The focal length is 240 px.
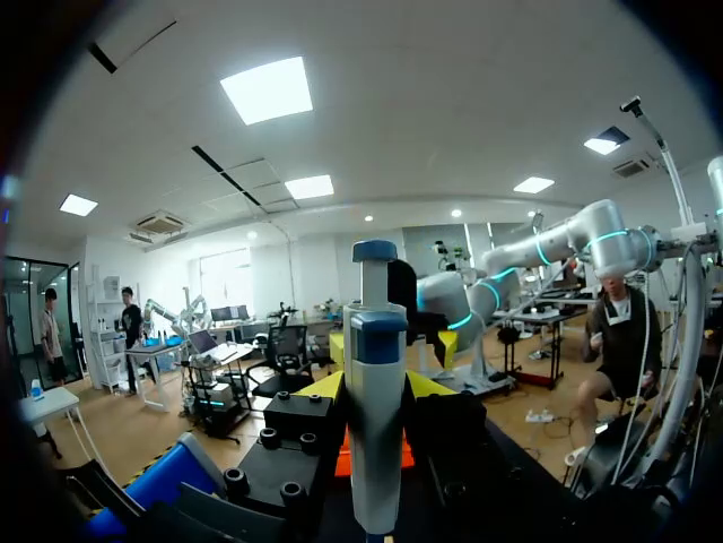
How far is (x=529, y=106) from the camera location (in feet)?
4.622

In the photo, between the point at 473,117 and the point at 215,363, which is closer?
the point at 215,363

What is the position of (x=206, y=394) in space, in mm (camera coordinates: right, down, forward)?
(-1424, 954, 1525)

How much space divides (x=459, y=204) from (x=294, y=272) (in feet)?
12.154

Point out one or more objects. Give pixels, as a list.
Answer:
- pipette (375, 430)

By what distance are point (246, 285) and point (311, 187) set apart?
10.556 ft

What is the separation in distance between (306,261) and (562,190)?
5.679m

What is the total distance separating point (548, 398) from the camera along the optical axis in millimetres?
1543

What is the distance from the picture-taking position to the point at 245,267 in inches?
198.91

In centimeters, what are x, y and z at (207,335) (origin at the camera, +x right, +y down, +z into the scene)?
(-159.3, 50.8, 187.7)

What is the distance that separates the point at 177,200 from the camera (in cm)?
226.7

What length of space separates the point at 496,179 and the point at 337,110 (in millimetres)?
2782

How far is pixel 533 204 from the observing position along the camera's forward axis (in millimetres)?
4138

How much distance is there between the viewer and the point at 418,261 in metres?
5.563

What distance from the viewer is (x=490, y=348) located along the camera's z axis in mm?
3411

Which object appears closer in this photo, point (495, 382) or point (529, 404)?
point (529, 404)

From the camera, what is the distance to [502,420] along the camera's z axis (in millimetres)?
1503

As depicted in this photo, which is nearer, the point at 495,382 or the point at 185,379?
the point at 495,382
